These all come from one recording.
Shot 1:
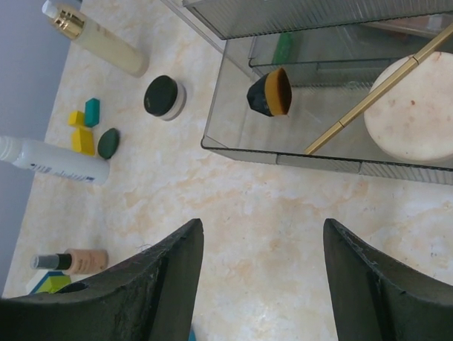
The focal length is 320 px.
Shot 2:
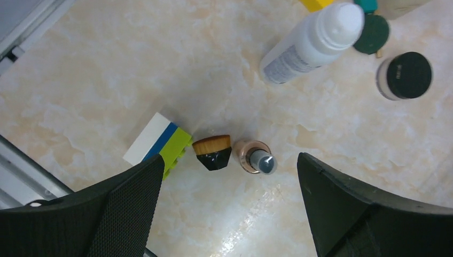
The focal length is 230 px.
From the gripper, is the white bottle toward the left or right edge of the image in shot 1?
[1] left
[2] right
[1] left
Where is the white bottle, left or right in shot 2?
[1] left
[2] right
[2] right
